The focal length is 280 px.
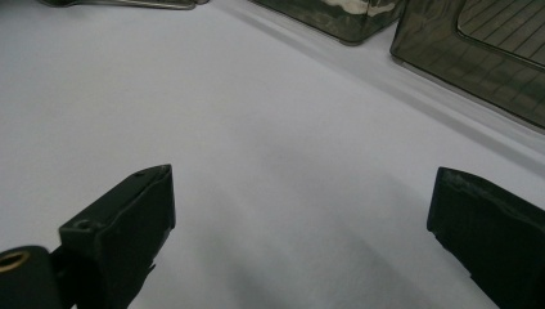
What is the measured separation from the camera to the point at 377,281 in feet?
0.359

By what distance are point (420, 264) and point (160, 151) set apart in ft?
0.460

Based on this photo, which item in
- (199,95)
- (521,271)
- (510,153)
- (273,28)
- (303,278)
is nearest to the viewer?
(521,271)

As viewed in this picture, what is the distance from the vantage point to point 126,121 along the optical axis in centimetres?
17.5

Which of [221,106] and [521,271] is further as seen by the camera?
[221,106]

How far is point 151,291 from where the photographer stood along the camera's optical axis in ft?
0.368

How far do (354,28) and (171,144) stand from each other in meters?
0.150

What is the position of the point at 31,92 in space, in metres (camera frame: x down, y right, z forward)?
(-0.045, -0.176, 0.202)

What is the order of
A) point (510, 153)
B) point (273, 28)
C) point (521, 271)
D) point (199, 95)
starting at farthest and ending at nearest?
point (273, 28), point (199, 95), point (510, 153), point (521, 271)

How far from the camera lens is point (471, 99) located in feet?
0.553

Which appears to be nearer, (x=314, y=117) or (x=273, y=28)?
(x=314, y=117)

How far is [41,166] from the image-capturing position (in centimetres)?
15.7

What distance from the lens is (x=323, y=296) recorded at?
0.107 meters

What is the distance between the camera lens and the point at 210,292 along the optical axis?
0.110 m

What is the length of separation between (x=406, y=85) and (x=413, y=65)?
0.057 ft

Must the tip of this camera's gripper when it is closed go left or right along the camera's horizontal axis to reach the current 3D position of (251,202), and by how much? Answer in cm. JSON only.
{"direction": "left", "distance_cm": 1.9}

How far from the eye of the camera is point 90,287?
57mm

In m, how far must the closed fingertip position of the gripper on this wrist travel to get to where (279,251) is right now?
0.036

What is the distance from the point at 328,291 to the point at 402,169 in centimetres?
7.2

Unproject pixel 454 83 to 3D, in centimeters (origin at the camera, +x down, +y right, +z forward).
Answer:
(-4.4, 11.2, 17.0)

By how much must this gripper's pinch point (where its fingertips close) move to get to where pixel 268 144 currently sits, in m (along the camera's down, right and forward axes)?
(-0.012, -0.011, 0.044)

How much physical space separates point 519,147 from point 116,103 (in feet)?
0.789

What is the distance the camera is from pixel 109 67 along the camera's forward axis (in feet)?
0.705

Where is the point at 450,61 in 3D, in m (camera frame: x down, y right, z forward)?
(-0.055, 0.106, 0.165)

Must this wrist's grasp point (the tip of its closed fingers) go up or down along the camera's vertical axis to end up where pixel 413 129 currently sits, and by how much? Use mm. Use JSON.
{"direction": "up", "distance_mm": 21}

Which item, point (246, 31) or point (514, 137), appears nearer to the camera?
point (514, 137)

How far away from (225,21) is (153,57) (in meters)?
0.072
